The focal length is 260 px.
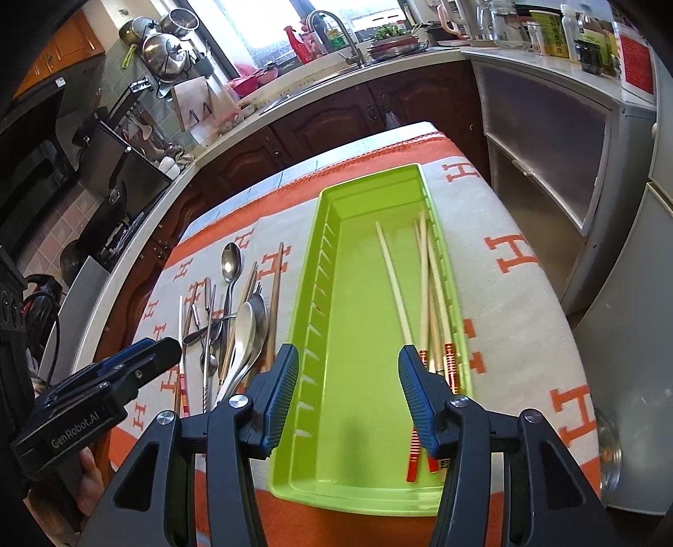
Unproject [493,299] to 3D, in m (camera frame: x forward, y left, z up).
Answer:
(0.182, -0.116, -0.008)

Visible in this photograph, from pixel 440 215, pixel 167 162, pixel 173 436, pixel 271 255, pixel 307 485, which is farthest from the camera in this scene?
pixel 167 162

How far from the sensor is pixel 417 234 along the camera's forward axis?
0.244 m

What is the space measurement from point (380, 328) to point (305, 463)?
0.395 feet

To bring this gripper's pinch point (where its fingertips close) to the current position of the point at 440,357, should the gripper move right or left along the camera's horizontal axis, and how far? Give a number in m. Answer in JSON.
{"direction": "right", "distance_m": 0.063}

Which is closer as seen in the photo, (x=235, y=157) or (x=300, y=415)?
(x=300, y=415)

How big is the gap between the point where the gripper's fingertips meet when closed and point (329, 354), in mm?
86

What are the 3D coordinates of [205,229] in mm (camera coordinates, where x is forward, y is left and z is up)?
(511, 322, 134)

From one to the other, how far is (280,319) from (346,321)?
77 mm

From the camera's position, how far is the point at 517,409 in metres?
0.130

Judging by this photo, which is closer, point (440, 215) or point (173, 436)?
point (173, 436)

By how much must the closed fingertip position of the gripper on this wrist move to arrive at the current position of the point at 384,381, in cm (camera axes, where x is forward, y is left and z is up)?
(5.1, -2.6, -3.1)

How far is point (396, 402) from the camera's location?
6.57 inches

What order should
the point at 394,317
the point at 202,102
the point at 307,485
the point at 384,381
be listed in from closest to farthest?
the point at 307,485 → the point at 384,381 → the point at 394,317 → the point at 202,102

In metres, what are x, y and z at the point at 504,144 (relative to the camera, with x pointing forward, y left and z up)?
(0.618, -0.499, 0.464)

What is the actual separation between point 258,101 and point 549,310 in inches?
59.42

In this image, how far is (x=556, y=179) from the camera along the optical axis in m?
0.424

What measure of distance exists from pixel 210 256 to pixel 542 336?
486 mm

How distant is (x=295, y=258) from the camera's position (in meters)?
0.308

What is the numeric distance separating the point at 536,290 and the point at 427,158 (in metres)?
0.255

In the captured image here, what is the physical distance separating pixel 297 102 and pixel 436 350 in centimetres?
87.3

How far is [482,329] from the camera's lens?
17.3 cm

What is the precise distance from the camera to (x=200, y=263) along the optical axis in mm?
423

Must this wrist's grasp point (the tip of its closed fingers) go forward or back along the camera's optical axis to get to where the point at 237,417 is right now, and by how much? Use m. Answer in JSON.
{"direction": "back", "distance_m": 0.060}

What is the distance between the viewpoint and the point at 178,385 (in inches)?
10.39

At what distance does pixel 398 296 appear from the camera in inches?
8.33

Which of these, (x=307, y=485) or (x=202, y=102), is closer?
(x=307, y=485)
